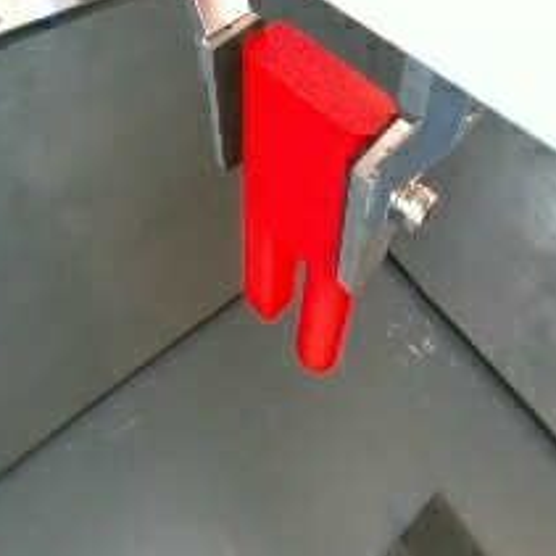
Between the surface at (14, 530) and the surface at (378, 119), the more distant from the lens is the surface at (14, 530).
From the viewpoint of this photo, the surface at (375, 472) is 12.9 inches away.
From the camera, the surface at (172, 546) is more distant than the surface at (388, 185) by 7.4 inches.
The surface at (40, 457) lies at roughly 12.5 inches from the camera.
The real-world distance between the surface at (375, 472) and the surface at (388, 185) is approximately 10.4 inches.
